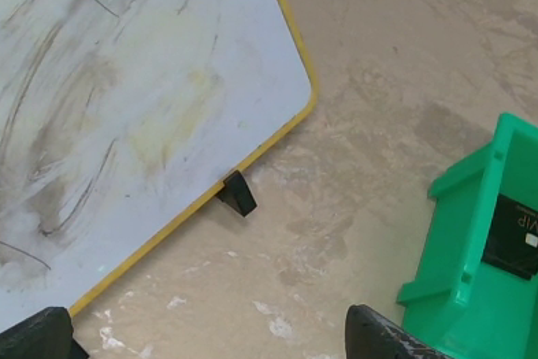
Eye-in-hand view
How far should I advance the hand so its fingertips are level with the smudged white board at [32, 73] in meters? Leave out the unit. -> 0.164
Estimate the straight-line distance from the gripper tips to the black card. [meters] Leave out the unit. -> 0.354
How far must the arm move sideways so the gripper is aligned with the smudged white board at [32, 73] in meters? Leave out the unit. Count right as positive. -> -0.096
